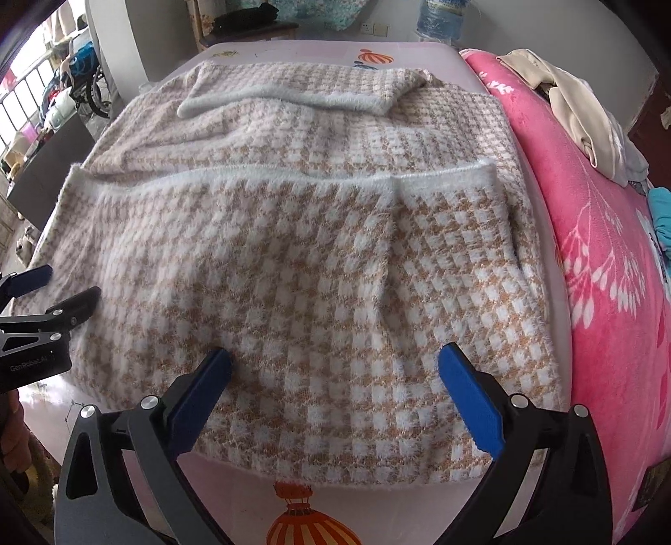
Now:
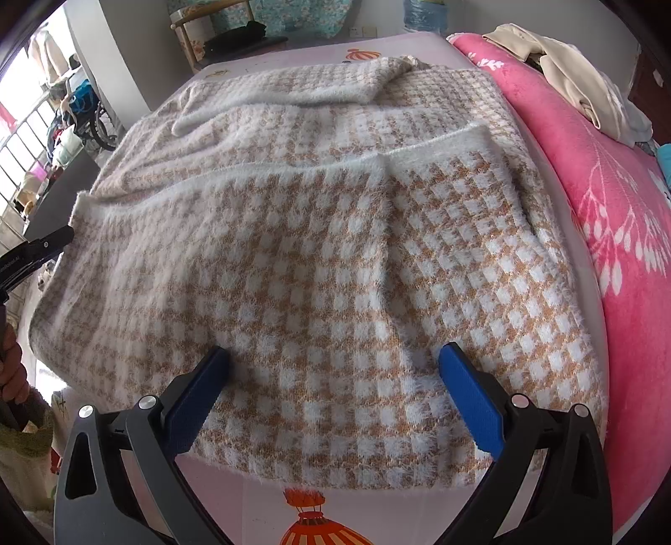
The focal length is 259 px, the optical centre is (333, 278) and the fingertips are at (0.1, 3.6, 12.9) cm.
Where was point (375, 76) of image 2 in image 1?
[391, 89]
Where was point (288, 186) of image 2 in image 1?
[300, 195]
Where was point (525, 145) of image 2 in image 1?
[523, 180]
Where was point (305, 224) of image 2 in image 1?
[313, 235]
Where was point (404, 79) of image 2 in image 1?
[417, 95]
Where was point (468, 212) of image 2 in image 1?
[464, 241]
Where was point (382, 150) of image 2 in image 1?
[394, 172]
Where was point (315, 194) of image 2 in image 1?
[326, 207]
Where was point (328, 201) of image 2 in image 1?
[337, 216]
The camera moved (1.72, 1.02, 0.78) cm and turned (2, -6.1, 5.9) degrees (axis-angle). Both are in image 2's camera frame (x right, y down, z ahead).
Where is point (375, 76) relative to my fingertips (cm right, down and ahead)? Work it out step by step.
Same point in image 1: (391, 89)
Lens distortion: too large to triangulate
Depth ≈ 17.9 cm
Right of the camera ≈ 3.8 cm
Down from the camera ≈ -18.2 cm
Offset = (right, down, depth) - fingertips = (3.8, -18.2, 17.9) - (0.1, 3.6, 12.9) = (3.7, -21.8, 5.0) cm
Would the fingertips close on that exact spot? no
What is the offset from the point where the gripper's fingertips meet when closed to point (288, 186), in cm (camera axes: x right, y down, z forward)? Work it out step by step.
Same point in image 1: (300, 195)
Lens distortion: small
With the camera's turn undone = (300, 195) rotated by (-2, 6.1, -5.9) degrees = (320, 208)
Disparity in x = 320 - 288 = 32 px
Pixels from centre = 320 - 333 = -13 px
Depth = (focal length × move right - pixels from centre × move ahead) / disparity = (259 × 1.72 - (-13) × 0.78) / 32 = (445.48 - (-10.14)) / 32 = 455.62 / 32 = 14.2 cm
Right of the camera ≈ -2.6 cm
Down from the camera ≈ -5.3 cm
Offset = (right, down, depth) - fingertips = (-2.6, -5.3, 14.2) - (0.1, 3.6, 12.9) = (-2.7, -8.9, 1.3) cm
Would the fingertips close on that exact spot? no
